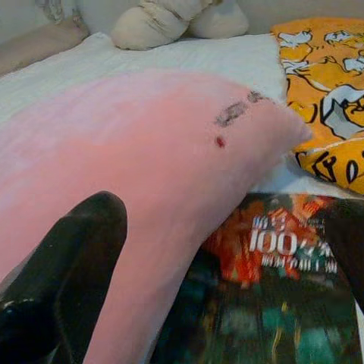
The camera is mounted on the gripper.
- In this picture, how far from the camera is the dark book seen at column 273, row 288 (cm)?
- Approx. 23.9 centimetres.
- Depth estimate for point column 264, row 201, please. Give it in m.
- Approx. 0.313 metres.
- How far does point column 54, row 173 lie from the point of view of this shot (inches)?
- Approx. 7.8 inches.
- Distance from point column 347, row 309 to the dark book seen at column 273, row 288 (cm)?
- Approx. 5.4 centimetres.
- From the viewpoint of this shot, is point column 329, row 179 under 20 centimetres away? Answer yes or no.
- No.
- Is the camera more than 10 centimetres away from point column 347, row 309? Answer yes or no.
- Yes.
